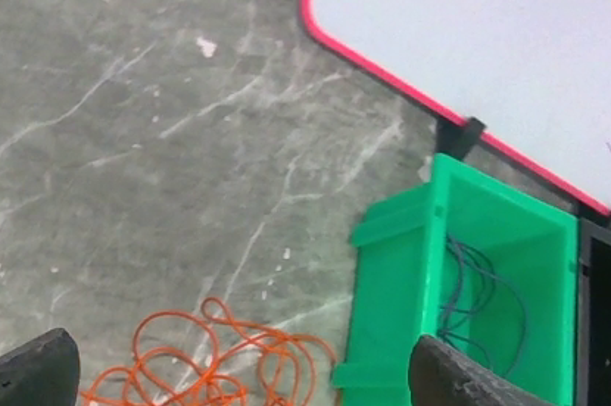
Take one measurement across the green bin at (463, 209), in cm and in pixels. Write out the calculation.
True span ~ 13.3 cm
Edge pixels: (352, 318), (575, 325)
Span in pixels = sqrt((575 - 352)**2 + (325 - 318)**2) = 223 px
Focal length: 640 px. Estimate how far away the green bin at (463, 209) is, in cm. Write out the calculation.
Depth = focal length * true span / span in pixels = 640 * 13.3 / 223 = 38.2 cm
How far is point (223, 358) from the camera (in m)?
0.355
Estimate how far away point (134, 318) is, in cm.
33.7
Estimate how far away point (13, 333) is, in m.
0.308
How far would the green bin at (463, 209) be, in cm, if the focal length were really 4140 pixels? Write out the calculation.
Depth = focal length * true span / span in pixels = 4140 * 13.3 / 223 = 246.9 cm
